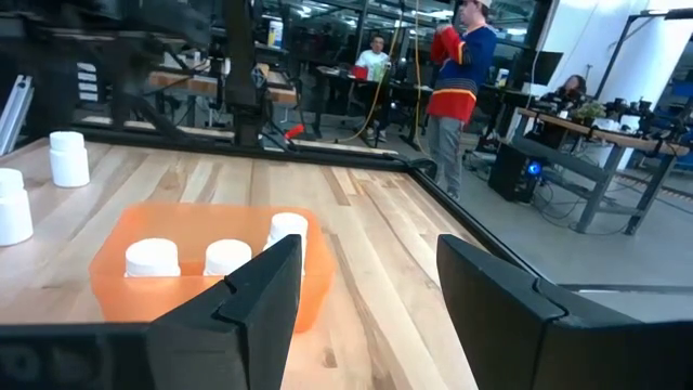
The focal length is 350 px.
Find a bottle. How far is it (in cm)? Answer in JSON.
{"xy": [68, 151], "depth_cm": 47.1}
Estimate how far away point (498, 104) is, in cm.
364.4
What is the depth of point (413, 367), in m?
0.30
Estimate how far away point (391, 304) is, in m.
0.37
